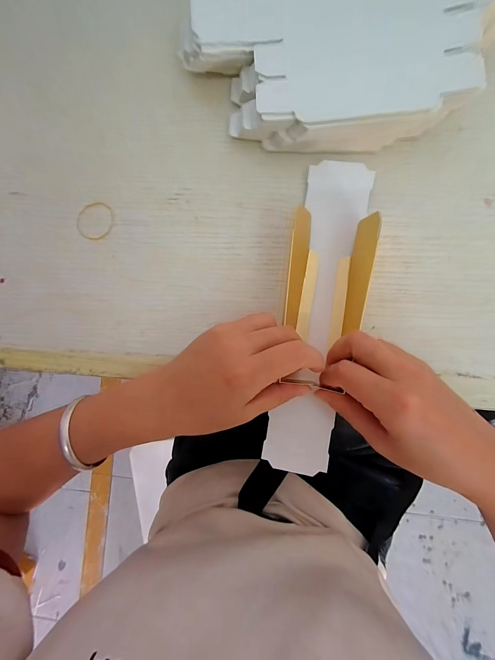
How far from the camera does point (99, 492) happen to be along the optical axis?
961 mm

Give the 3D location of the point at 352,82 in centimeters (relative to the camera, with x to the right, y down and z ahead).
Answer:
(8.0, -19.0, 20.9)

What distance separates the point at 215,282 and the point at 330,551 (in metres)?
0.270

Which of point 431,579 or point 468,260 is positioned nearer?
point 468,260

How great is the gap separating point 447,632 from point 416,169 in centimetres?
131.0

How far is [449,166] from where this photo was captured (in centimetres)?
22.4

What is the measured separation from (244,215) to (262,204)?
0.058 ft

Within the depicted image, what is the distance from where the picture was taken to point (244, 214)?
0.239m

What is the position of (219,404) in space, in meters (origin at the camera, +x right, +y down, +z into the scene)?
(-0.017, 0.046, 0.168)

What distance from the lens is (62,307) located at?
0.824 ft

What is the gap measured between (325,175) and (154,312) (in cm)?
18.5

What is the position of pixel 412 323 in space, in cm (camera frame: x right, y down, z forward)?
(13.2, -0.5, 21.8)

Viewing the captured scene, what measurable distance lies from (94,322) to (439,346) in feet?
0.958

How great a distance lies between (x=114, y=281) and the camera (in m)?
0.251

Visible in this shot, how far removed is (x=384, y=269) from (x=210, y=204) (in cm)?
16.0

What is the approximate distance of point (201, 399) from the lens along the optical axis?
16.8cm

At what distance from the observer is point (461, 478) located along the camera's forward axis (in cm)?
16.4

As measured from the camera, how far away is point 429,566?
875mm

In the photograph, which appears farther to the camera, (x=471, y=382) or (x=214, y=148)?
(x=214, y=148)

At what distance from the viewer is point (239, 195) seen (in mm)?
242
